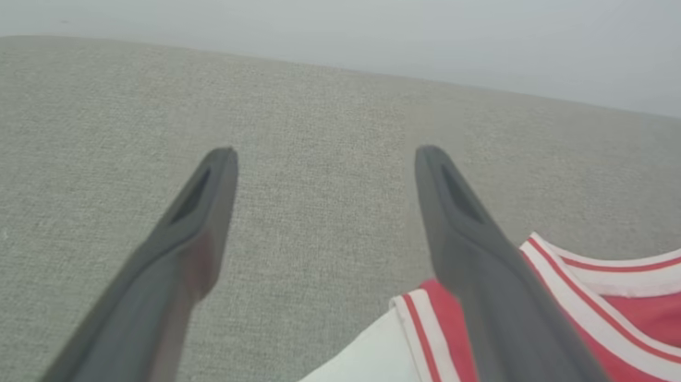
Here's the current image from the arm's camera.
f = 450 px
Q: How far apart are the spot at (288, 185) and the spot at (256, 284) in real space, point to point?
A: 75 mm
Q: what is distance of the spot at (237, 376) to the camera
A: 207 mm
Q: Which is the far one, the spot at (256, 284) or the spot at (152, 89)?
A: The spot at (152, 89)
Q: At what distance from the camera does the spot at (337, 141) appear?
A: 334 mm
